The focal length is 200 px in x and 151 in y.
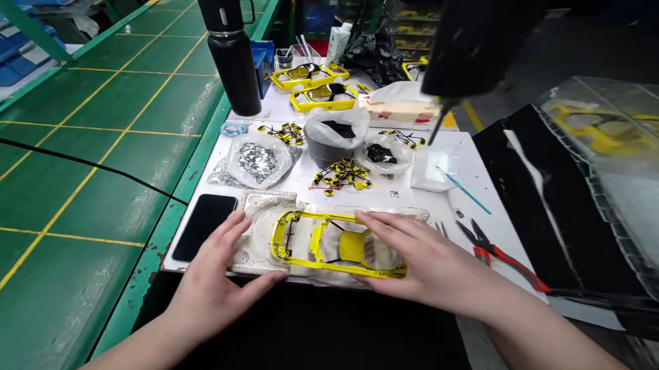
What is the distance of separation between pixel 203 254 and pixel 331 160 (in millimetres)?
324

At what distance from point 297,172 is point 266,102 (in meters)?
0.33

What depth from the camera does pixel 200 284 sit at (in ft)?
0.60

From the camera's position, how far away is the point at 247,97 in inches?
17.88

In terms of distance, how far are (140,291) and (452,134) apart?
2.548 feet

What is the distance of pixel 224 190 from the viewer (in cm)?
36.0

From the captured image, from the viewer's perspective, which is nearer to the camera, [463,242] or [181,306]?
[181,306]

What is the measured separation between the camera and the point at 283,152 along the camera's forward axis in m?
0.39

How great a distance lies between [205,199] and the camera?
33.9 cm

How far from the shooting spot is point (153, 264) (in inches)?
10.95

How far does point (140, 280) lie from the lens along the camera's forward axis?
0.26 m

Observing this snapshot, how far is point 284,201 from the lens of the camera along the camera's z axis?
0.33 meters

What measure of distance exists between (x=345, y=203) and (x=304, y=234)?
113 mm

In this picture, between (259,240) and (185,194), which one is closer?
(259,240)

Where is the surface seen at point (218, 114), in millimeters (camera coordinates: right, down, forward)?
(-302, -261, 497)

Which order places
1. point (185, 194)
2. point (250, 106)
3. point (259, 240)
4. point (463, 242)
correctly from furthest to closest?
point (250, 106), point (463, 242), point (185, 194), point (259, 240)

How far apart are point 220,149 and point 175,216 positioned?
0.21 metres

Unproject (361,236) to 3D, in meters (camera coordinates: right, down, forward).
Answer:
(0.050, 0.110, 0.336)

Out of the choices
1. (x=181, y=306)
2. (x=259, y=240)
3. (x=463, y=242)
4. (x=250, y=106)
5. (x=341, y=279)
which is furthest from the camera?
(x=250, y=106)

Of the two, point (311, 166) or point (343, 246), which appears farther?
point (311, 166)

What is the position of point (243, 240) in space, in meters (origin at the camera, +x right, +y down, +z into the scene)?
(-0.124, 0.109, 0.268)

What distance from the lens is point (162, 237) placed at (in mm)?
302

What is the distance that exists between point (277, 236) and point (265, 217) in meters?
0.06
